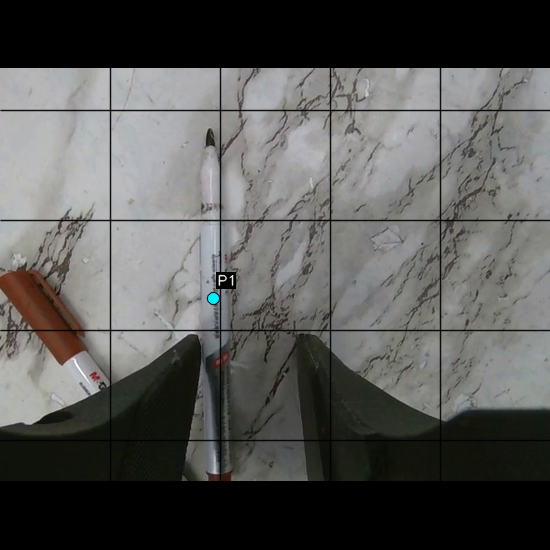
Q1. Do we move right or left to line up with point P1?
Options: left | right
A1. left

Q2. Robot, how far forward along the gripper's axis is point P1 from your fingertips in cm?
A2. 1.6 centimetres

